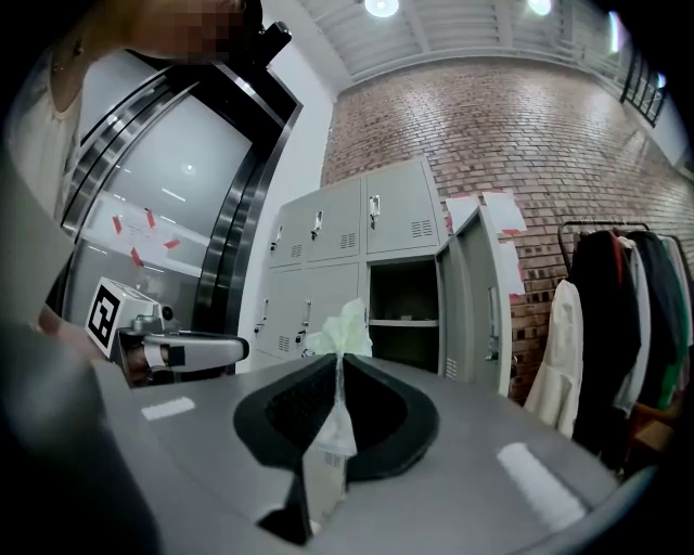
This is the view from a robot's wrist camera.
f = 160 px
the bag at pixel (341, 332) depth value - 117 mm.
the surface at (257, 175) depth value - 930 mm.
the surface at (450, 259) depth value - 409 mm.
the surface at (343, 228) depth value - 699 mm.
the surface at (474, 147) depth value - 881 mm.
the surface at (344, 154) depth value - 1475 mm.
